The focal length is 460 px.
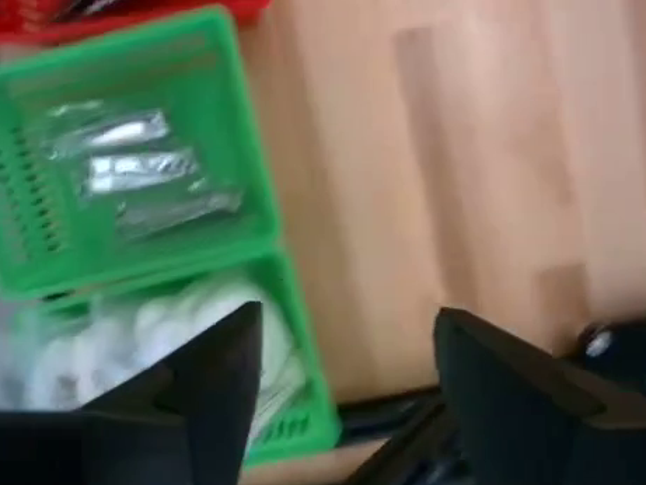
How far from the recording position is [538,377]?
0.225 ft

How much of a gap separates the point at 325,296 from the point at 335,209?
5.5 cm

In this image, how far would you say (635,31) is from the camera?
264 mm

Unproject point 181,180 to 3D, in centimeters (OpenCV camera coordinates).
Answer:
(-8.5, -3.7, 27.1)

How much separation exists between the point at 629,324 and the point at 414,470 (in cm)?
16.1

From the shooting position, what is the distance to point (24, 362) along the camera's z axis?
0.706 feet

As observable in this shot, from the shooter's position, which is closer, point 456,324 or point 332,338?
point 456,324

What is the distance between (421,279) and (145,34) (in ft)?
0.66

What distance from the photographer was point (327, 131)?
0.27 meters

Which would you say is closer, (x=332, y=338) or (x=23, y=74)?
(x=23, y=74)

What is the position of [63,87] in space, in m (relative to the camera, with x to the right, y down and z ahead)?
(-0.140, -0.083, 0.239)

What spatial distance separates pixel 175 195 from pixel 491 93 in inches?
7.71

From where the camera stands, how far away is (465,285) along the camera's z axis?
0.29 meters

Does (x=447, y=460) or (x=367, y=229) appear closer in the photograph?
(x=447, y=460)

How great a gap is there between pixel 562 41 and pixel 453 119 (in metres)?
0.07

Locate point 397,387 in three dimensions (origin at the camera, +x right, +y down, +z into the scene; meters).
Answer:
(0.048, 0.094, 0.295)

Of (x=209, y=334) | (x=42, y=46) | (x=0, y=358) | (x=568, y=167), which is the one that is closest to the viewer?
(x=209, y=334)

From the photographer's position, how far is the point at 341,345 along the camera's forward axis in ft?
0.96

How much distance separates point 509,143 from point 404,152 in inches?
2.45

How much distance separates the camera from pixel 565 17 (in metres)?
0.26

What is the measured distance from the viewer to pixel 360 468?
224 mm

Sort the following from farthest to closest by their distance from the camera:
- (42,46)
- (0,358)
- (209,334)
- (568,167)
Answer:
(568,167)
(42,46)
(0,358)
(209,334)

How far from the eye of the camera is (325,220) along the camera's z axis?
0.28 metres
